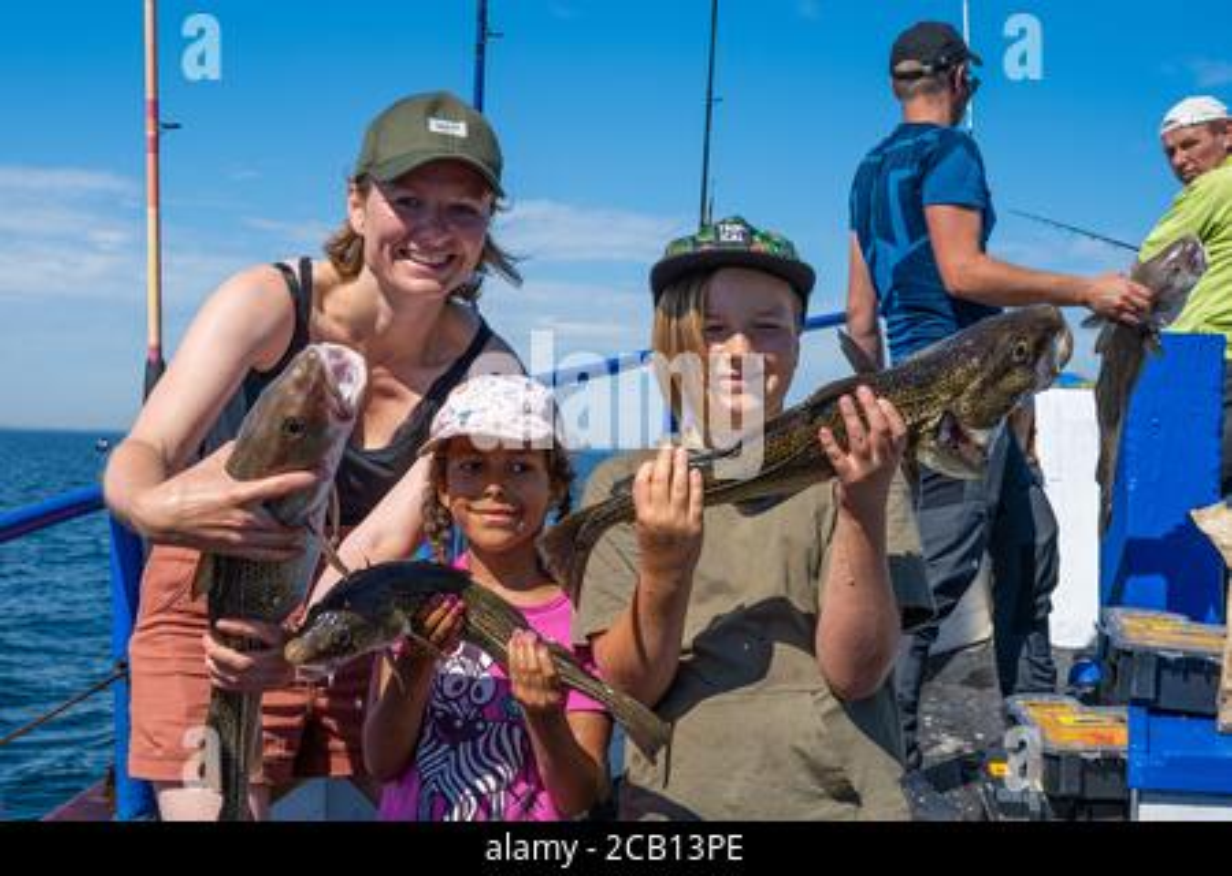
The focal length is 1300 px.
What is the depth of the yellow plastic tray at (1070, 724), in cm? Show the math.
Edges: (1012, 713), (1127, 721)
True span ≈ 38.2 cm
Apparent span = √((1127 − 1012)² + (721 − 713)²) = 115 px
Distance from the camera = focal length × true span / apparent span = 1300 × 38.2 / 115 = 431.8 cm
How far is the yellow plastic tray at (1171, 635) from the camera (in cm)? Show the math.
Edges: (1103, 626), (1225, 638)
True span ≈ 37.5 cm
Apparent span = √((1225 − 1103)² + (638 − 626)²) = 123 px
Distance from the camera = focal length × true span / apparent span = 1300 × 37.5 / 123 = 396.3 cm
